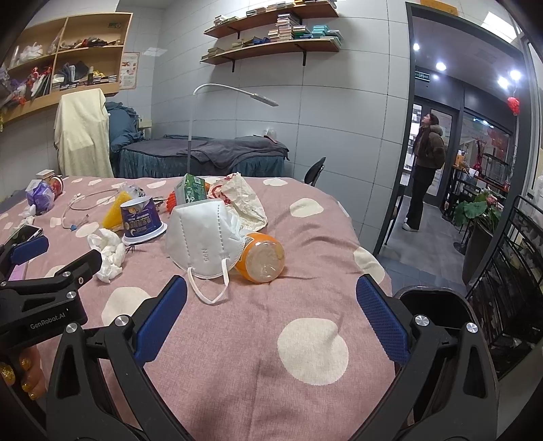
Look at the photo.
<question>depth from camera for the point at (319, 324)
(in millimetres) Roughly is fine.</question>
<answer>173mm</answer>
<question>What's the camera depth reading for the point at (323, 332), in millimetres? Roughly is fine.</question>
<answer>164mm</answer>
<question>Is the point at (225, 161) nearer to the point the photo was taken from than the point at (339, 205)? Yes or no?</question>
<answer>no</answer>
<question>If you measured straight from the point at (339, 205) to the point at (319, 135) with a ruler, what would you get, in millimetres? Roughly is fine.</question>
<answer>971mm</answer>
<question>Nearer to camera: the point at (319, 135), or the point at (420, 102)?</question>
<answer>the point at (319, 135)</answer>
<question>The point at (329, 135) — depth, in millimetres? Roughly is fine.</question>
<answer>1291mm</answer>
